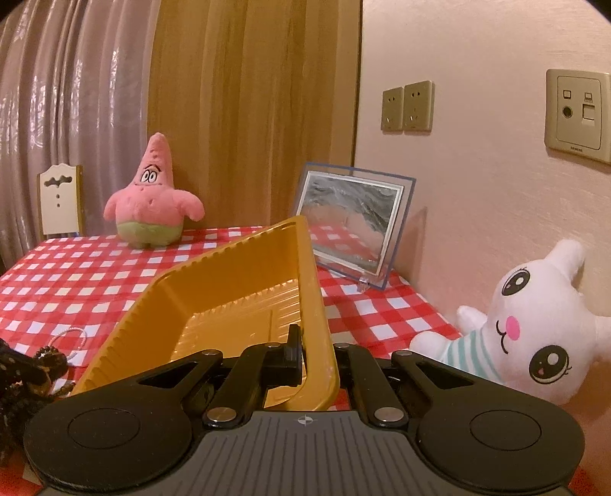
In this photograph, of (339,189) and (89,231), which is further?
(89,231)

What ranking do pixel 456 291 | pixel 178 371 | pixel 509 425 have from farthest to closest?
pixel 456 291, pixel 178 371, pixel 509 425

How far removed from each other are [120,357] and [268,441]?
8.14 inches

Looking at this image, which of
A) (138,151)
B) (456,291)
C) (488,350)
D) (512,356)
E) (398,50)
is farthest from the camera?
(138,151)

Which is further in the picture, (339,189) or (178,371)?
(339,189)

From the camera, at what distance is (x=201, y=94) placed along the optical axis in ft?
1.758

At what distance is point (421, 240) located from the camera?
0.436 metres

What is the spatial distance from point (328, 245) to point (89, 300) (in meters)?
0.411

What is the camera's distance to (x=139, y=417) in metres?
0.049

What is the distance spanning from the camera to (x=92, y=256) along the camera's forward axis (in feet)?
1.627

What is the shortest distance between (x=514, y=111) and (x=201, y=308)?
0.427 meters

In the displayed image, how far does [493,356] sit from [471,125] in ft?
0.942

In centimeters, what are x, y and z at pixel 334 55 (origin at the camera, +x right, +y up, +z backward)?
(7.3, 51.1, -55.4)

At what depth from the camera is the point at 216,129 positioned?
1.900ft

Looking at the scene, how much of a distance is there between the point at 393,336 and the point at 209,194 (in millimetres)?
521

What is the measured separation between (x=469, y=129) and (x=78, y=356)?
57.0cm

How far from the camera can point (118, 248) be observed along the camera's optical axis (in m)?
0.541

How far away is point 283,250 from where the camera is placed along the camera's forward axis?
301 mm

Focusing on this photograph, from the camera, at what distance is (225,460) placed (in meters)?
0.041

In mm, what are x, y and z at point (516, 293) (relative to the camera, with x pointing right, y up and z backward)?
(159, -22, -169)

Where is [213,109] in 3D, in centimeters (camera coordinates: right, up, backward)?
(-20.8, 35.5, -55.7)

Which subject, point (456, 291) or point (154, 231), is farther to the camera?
point (154, 231)

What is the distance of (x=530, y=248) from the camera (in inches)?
8.94
